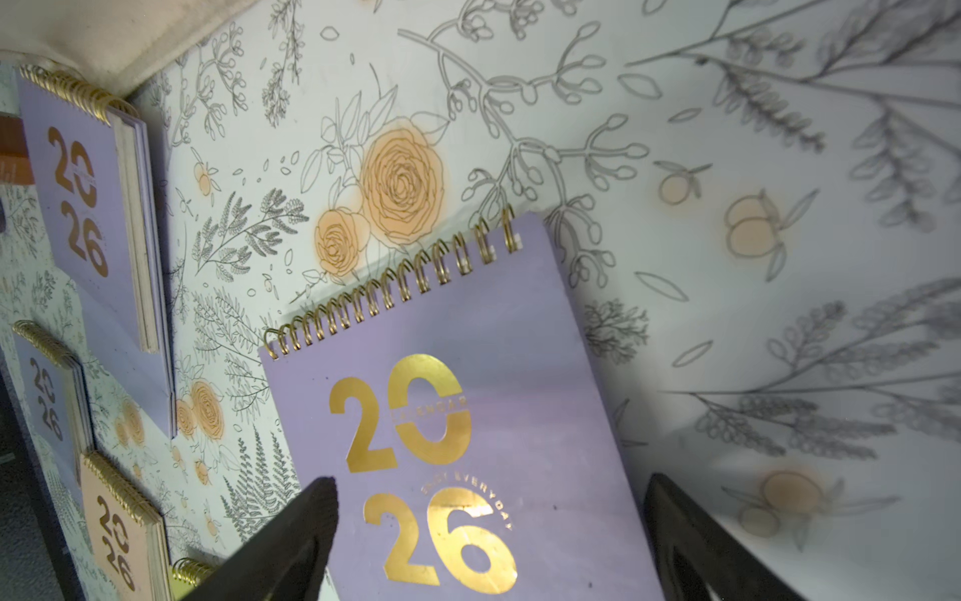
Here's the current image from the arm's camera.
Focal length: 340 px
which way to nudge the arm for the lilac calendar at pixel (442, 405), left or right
Hmm, left.
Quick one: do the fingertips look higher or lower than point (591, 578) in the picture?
In the picture, the fingertips appear higher than point (591, 578).
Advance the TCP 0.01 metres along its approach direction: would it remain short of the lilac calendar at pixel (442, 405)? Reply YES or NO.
YES
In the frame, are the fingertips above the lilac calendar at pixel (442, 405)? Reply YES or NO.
NO.
